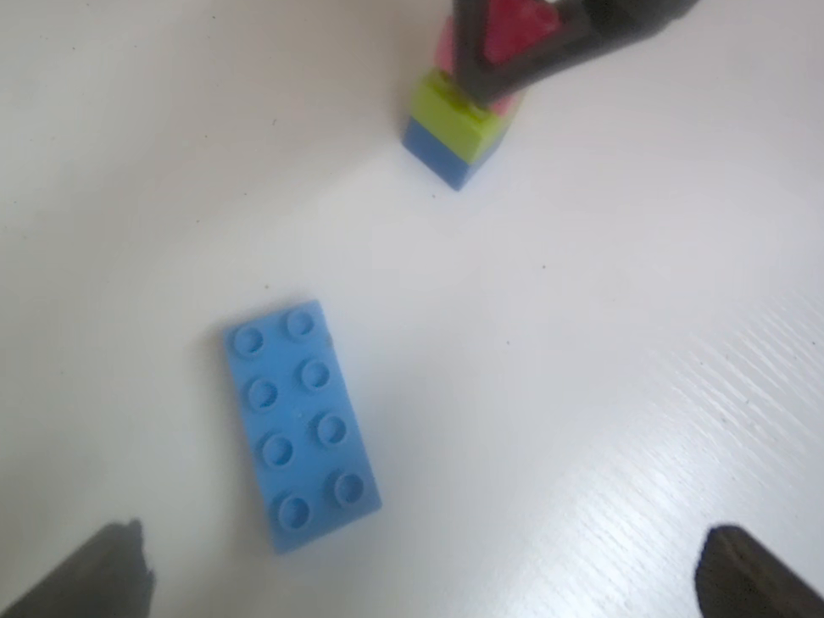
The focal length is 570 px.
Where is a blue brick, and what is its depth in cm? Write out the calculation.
Pixel: (304, 444)
Edges: (247, 441), (352, 410)
Size in the image = sqrt((352 - 247)^2 + (441 - 410)^2) = 109 px
True size: about 3.1 cm
Depth = focal length * true size / size in the image = 570 * 3.1 / 109 = 16.2 cm
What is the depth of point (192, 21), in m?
0.246
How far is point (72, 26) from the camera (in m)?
0.233
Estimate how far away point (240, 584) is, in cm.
16.6
